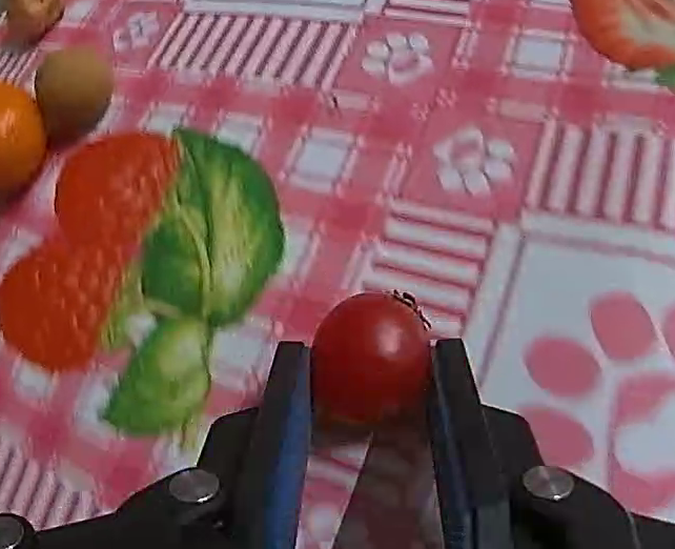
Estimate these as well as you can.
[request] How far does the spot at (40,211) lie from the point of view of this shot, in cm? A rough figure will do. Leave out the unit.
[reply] 18
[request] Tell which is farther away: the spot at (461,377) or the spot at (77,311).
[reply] spot at (77,311)
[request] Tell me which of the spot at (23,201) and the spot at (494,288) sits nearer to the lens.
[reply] spot at (494,288)
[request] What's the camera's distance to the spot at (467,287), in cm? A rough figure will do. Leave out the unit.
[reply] 14
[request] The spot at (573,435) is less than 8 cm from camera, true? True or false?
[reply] False.
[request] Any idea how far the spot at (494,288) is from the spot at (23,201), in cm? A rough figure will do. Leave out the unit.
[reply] 15
